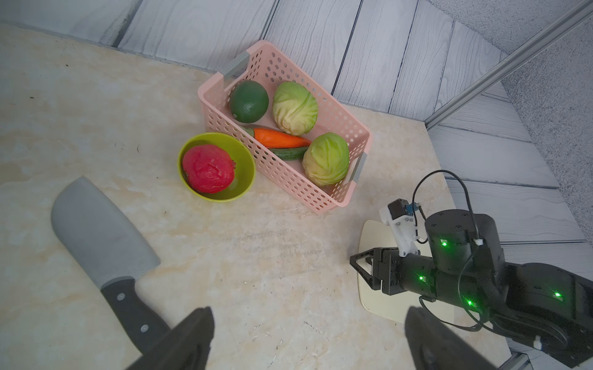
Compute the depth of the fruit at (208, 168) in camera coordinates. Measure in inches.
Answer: 11.6
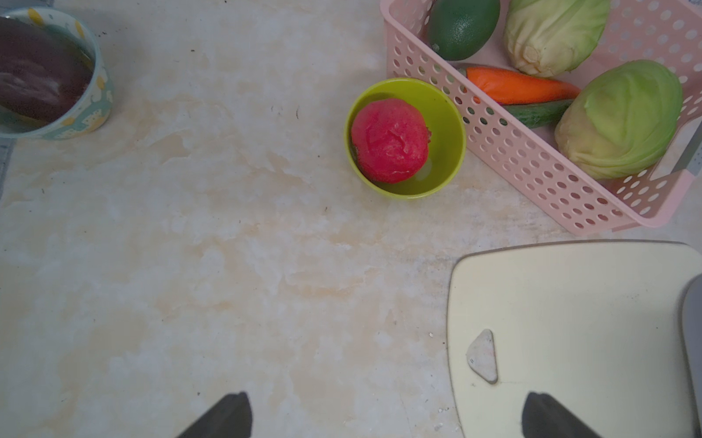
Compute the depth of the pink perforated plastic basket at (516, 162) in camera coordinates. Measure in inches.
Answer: 10.5
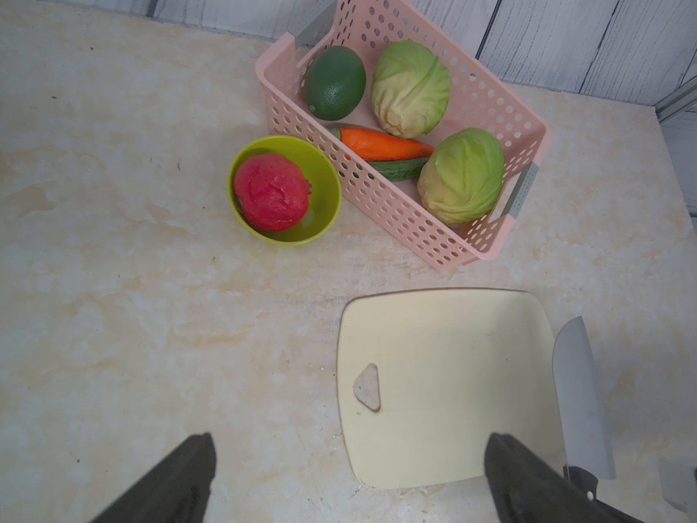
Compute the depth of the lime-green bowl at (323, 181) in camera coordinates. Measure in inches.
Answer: 12.5
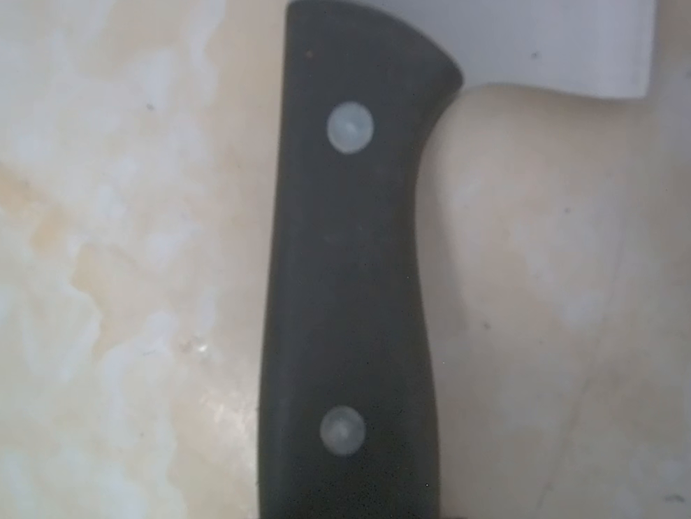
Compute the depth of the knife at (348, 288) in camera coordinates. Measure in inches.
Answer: 3.2
